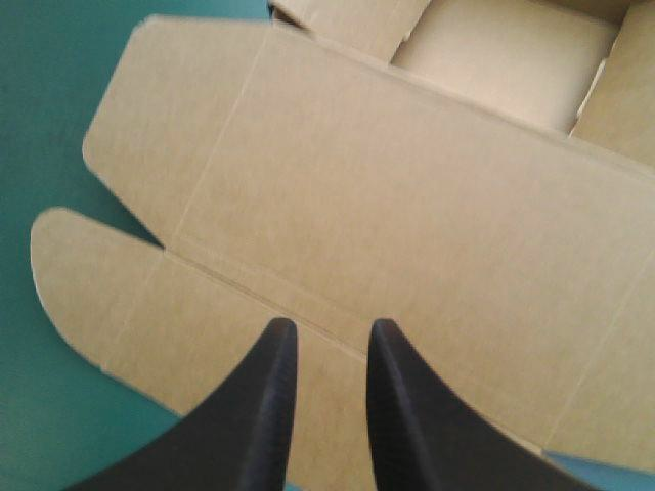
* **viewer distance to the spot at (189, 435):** 7.2cm
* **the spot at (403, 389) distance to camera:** 8.7cm
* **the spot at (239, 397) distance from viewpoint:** 8.3cm
